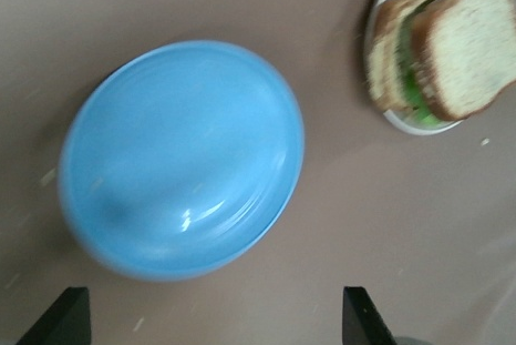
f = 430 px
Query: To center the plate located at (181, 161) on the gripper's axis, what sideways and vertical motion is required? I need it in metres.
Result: 0.044 metres left, then 0.022 metres up
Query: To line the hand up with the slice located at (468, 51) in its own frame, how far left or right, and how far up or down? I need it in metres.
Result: 0.203 metres right, then 0.114 metres up
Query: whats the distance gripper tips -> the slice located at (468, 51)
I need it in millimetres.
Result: 317 millimetres
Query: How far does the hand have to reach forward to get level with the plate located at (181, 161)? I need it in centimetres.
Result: 19.9 centimetres
